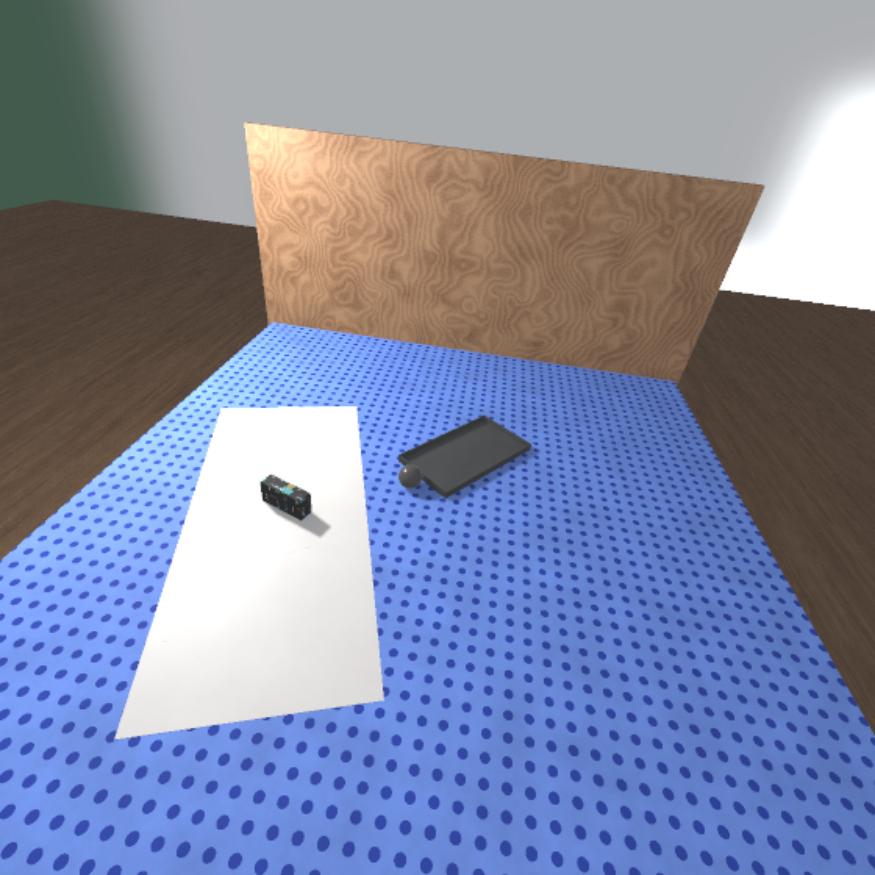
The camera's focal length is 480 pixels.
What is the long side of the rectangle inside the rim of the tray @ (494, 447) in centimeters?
22.4
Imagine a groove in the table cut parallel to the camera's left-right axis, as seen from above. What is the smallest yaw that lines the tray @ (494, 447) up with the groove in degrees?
43
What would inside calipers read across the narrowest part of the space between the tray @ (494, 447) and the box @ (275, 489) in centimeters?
18.7
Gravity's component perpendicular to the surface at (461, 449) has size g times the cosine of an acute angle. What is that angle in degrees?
0
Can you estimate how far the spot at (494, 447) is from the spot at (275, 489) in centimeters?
41.0
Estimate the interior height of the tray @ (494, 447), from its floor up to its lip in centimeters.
1.2
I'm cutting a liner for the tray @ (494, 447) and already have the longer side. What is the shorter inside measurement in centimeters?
12.0
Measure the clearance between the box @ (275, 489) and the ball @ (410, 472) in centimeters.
14.7
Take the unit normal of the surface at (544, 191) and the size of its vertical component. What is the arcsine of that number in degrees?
0
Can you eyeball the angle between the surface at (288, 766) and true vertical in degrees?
90
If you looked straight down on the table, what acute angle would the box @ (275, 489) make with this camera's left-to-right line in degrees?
29
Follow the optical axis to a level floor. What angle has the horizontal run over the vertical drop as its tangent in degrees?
55
